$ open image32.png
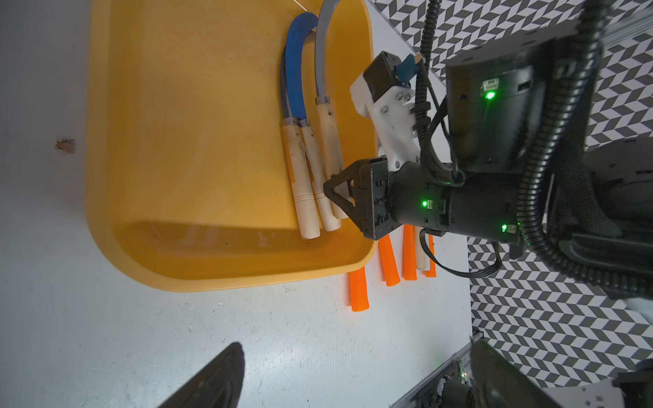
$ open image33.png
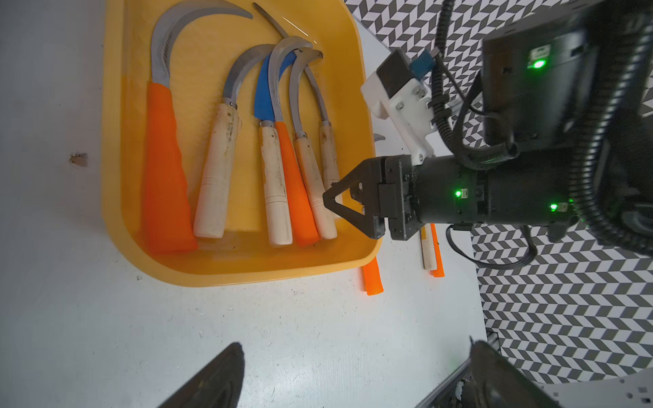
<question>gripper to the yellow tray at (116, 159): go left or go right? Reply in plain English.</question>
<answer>The side of the gripper that the yellow tray at (116, 159) is on is the left.</answer>
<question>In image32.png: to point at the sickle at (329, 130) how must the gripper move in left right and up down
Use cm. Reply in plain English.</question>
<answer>In its own frame, the gripper should go toward the sickle at (329, 130) by 1.1 cm to the left and 4.6 cm up.</answer>
